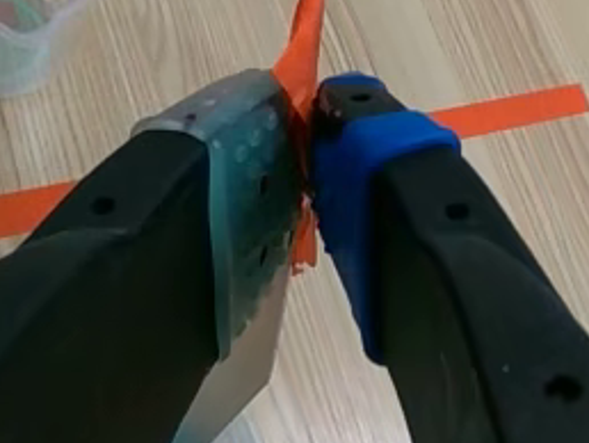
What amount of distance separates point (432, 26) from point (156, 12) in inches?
6.47

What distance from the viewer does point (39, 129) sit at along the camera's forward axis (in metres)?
0.434

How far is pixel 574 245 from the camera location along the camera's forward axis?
0.503m

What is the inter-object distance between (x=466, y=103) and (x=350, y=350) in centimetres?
16.5

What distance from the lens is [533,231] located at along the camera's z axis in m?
0.497

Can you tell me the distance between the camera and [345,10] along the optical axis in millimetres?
510

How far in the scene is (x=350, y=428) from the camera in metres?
0.431

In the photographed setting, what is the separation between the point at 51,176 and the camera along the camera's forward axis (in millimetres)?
429

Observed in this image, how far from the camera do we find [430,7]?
53.0 cm

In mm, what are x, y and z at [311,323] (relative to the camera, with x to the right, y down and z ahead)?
(9, 48, 441)

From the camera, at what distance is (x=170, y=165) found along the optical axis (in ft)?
0.324

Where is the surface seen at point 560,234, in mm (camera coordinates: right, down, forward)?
(151, 8, 503)

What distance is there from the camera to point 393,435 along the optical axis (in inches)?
17.17

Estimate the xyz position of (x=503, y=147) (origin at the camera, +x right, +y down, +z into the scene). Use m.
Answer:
(0.121, -0.043, 0.511)

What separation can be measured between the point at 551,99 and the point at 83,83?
0.275m
